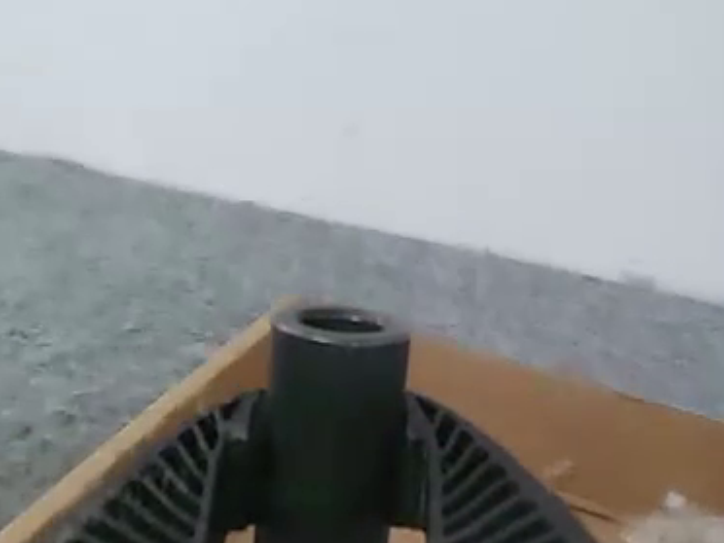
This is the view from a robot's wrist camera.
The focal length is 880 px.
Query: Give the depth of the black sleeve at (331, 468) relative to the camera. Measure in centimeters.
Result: 11.1 cm.
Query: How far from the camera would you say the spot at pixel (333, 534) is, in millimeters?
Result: 113 mm.
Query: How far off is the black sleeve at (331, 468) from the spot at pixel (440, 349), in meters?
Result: 0.137 m.
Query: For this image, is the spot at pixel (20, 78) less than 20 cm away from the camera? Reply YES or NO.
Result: NO.
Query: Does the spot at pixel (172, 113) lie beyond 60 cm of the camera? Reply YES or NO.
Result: NO.
